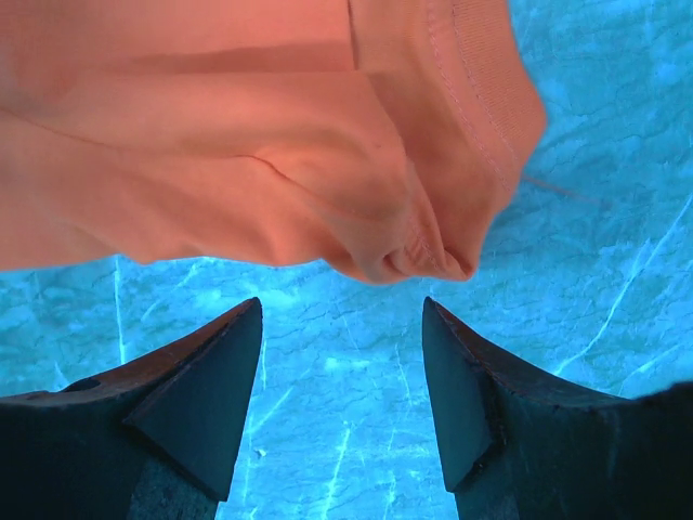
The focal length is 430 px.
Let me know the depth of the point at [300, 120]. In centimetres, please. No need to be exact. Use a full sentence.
Along the camera's viewing axis, the point at [300, 120] is 14 centimetres out.
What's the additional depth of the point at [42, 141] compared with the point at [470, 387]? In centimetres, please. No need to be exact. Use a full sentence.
The distance from the camera to the point at [42, 141] minus the distance to the point at [470, 387] comes out to 8 centimetres.
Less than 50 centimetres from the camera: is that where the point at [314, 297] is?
Yes.
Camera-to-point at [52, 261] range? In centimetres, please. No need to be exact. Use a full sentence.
The z-distance from the camera to the point at [52, 261] is 20 centimetres.
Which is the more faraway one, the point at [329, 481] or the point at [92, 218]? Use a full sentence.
Of the two, the point at [329, 481] and the point at [92, 218], the farther is the point at [329, 481].
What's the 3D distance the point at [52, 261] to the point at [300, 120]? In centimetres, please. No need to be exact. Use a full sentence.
The actual distance between the point at [52, 261] and the point at [300, 120] is close to 15 centimetres.
